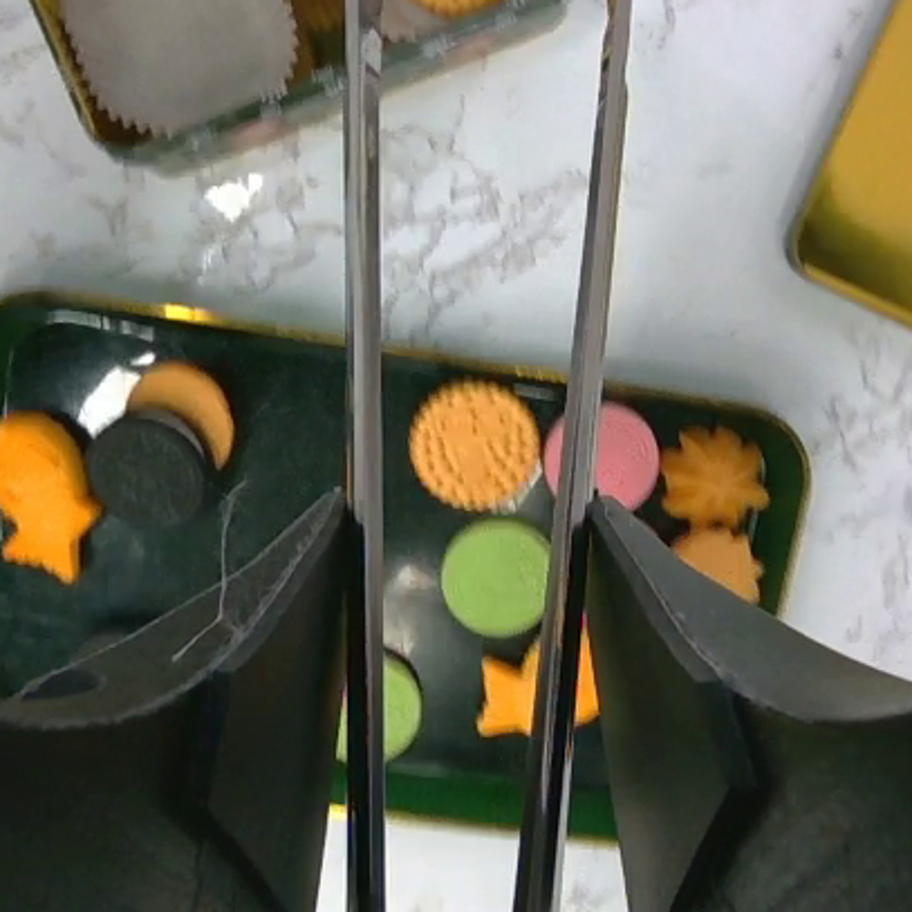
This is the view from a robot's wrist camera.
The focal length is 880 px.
**Question:** Tapping the orange shaped cookie at pixel (713, 471) on its right edge sends it which way, away from the centre or toward the centre of the image? Answer in JSON.
**Answer:** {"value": "toward the centre"}

**Question:** Numbering the items starting from the image's left edge, which gets number 1, the round orange cookie at pixel (473, 442) or the orange shaped cookie at pixel (713, 471)? Answer in JSON.
**Answer:** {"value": "the round orange cookie"}

**Question:** To get the tray at pixel (45, 352) more centred, should the arm rotate the camera a bit left? Answer in JSON.
**Answer:** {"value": "yes"}

